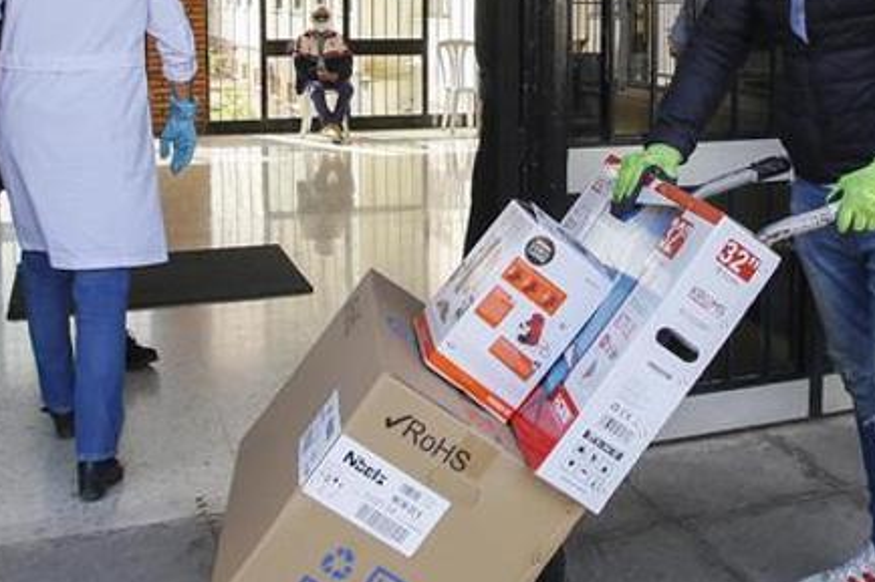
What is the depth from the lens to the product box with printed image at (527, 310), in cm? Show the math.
Edge pixels: (559, 223), (439, 376)
Physical size parallel to the image plane ≈ 29.2 cm
Apparent size = √((559 - 439)² + (376 - 223)²) = 194 px
Focal length ≈ 1410 px
Distance = focal length × physical size / apparent size = 1410 × 29.2 / 194 = 212.2 cm
